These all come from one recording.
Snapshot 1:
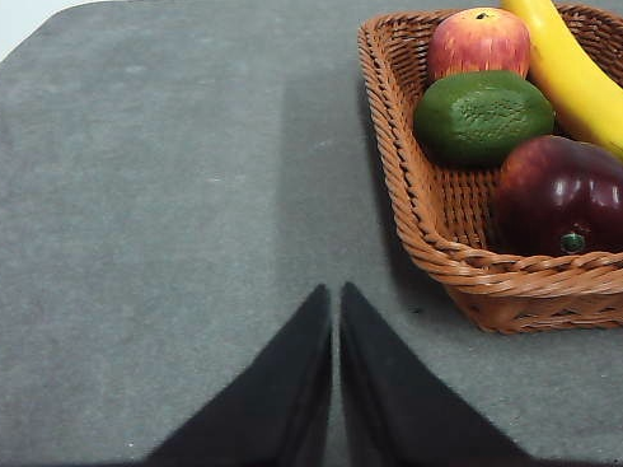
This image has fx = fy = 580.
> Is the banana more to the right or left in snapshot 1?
right
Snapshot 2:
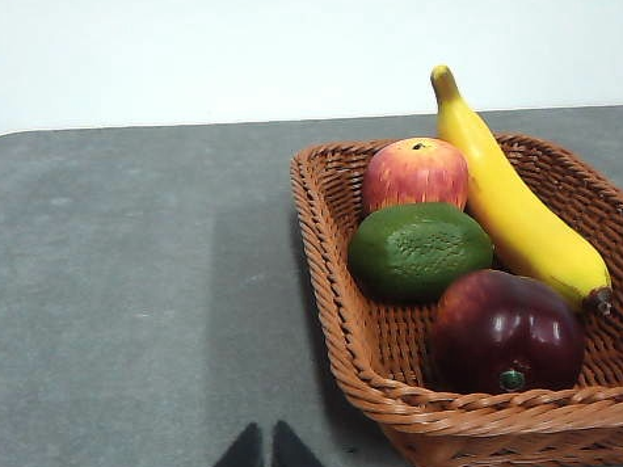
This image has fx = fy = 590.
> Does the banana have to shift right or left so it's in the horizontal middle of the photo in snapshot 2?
left
